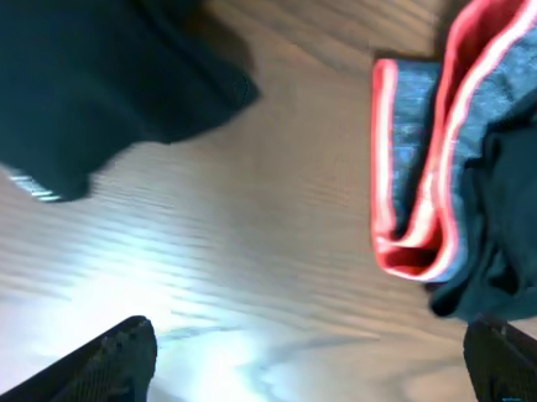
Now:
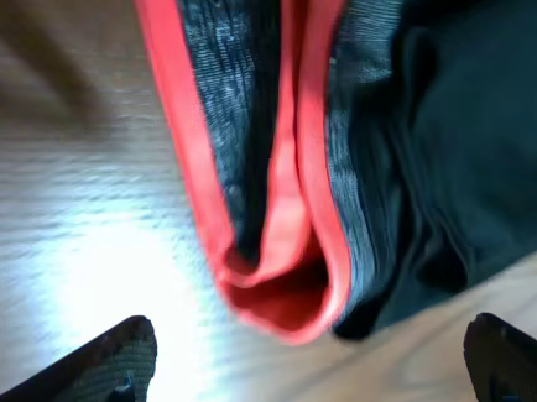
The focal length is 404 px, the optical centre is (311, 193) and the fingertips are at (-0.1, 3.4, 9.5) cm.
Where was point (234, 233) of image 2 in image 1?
[394, 222]
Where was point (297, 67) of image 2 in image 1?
[439, 142]
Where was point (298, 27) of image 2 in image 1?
[442, 126]
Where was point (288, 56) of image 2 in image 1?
[436, 136]
